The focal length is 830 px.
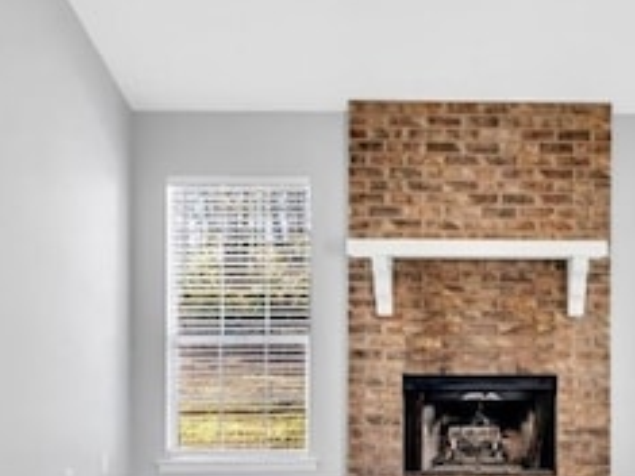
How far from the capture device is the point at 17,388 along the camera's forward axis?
4297 millimetres

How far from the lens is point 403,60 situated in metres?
5.03

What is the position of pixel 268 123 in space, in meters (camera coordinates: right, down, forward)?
(-0.27, -0.73, 5.56)

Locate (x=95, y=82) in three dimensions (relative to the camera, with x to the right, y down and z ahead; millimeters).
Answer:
(-1219, -882, 5224)

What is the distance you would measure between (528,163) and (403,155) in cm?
80

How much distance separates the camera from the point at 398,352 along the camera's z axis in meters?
5.26

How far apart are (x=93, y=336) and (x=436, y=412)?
83.1 inches

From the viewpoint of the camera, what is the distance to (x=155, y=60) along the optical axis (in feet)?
17.3

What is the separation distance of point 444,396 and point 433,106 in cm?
186

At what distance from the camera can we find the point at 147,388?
557cm

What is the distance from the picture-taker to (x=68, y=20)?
194 inches

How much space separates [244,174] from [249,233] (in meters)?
0.38

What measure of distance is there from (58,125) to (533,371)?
10.1ft

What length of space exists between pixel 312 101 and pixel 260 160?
509mm

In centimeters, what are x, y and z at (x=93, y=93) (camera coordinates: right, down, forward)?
(-123, -81, 519)

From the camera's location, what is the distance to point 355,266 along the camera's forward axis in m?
5.34

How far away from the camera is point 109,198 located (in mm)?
5338

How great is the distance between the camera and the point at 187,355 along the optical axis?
18.4ft
